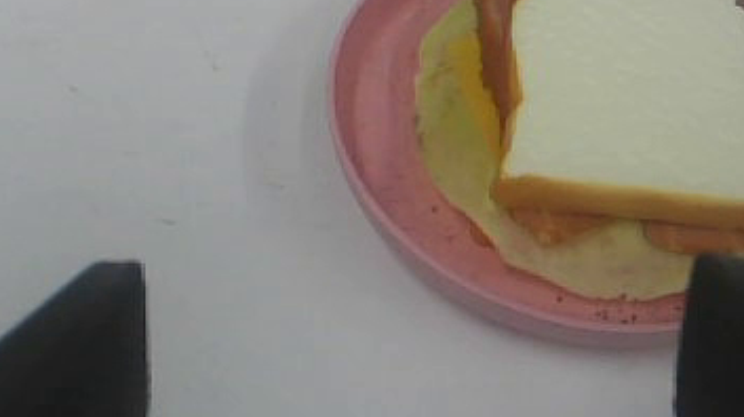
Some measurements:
### Are my finger tips less than 30 inches off from the round pink plate at <374, 123>? Yes or no?
Yes.

### What is the forward (approach-axis) distance from the jaw tips to the sandwich at <637, 91> in inches? Use a full sentence.
Along where the gripper points, the separation between its tips and the sandwich at <637, 91> is 10.3 inches.

### Need the left-right offset of the sandwich at <637, 91> wrt the fingertips. In inches, please. Use a full sentence.
Laterally, the sandwich at <637, 91> lies away from the gripper tips by 3.5 inches right.

